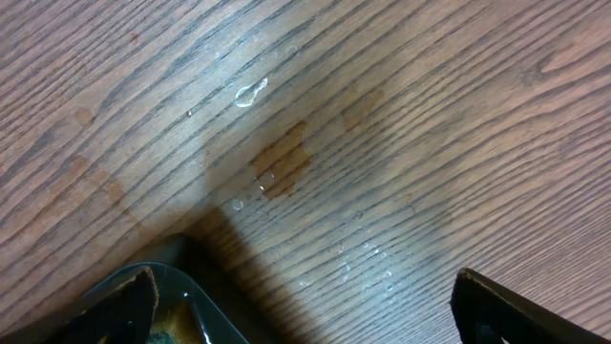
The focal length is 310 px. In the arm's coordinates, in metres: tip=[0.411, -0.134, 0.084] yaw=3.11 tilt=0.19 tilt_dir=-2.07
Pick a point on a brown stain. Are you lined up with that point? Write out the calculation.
Brown stain: at (282, 163)
Going straight down, the gripper lands at: (290, 192)
Offset right in the picture ~ -0.004 m
Offset up in the picture ~ 0.018 m
Picture right, in the arm's axes = (cos(yaw), sin(yaw)) = (cos(3.11), sin(3.11)) = (-1.000, 0.032)
Picture up, in the arm's axes = (-sin(yaw), cos(yaw)) = (-0.032, -1.000)
Move = offset right * picture right + offset up * picture up = -0.004 * (-1.000, 0.032) + 0.018 * (-0.032, -1.000) = (0.003, -0.018) m
New position = tip + move = (0.411, -0.134) + (0.003, -0.018) = (0.414, -0.152) m
Distance to move = sqrt(0.003**2 + (-0.018)**2) = 0.018 m
Lined up (within 0.02 m)? 0.018 < 0.02, so yes
